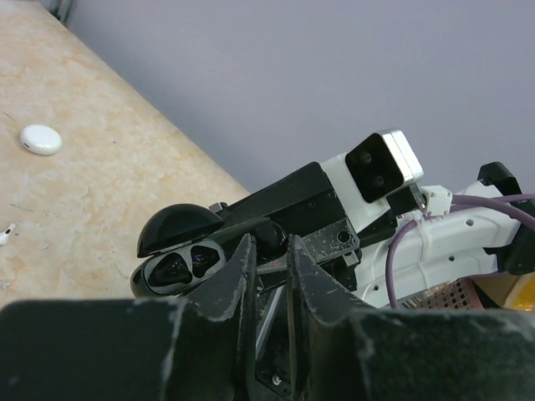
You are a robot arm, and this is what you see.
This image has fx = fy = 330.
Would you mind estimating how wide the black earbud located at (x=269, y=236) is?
1.3 centimeters
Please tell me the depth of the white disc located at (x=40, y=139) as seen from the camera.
45.3 centimeters
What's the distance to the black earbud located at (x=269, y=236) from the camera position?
13.8 centimeters
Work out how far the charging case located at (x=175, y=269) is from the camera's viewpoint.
15.4 centimeters
